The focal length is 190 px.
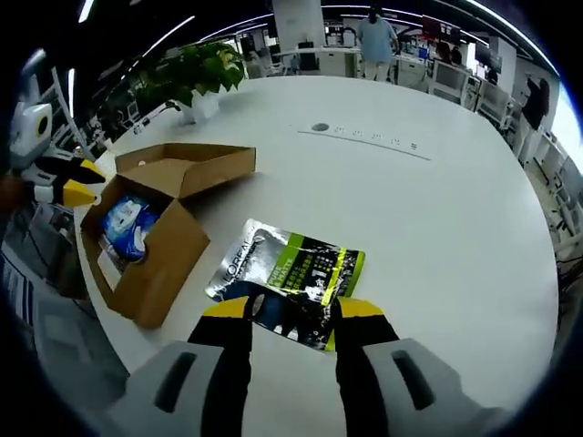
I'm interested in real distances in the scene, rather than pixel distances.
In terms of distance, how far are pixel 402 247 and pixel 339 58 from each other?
9.941 ft

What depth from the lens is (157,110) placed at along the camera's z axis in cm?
107.0

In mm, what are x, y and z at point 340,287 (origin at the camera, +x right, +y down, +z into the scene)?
(52, 78, 194)

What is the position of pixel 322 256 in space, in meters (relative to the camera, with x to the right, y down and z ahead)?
(0.034, 0.048, 0.219)

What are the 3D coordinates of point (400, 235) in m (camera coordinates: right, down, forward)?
(0.139, 0.026, 0.220)

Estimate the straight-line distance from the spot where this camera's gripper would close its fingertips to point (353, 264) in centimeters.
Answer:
9.7

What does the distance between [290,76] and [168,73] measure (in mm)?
634

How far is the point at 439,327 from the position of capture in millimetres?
140

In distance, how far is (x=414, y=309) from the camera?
0.161 m

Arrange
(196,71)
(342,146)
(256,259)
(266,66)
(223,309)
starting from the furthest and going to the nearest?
(266,66)
(196,71)
(342,146)
(256,259)
(223,309)

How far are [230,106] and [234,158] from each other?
1.718 feet

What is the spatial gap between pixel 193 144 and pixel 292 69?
4597mm

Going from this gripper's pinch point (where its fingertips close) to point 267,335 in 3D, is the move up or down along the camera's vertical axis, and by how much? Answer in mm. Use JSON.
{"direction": "down", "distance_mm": 72}

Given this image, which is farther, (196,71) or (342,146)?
(196,71)

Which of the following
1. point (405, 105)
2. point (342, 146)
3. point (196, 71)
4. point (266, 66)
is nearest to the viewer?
point (342, 146)

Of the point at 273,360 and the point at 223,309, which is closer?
the point at 223,309

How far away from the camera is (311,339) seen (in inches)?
6.47

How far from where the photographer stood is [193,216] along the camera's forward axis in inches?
11.41

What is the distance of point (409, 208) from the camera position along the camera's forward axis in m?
0.241

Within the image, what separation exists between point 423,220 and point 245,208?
0.859 ft

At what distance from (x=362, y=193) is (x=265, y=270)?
17.4 centimetres

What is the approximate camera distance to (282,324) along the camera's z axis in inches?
6.99

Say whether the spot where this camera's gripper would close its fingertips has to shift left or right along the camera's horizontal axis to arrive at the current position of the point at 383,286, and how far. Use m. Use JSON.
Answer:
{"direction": "right", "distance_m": 0.089}

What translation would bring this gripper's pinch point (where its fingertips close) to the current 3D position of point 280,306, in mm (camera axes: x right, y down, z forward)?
(-25, 42, 62)

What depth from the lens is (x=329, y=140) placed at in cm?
36.4

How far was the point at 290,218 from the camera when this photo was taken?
0.261 meters
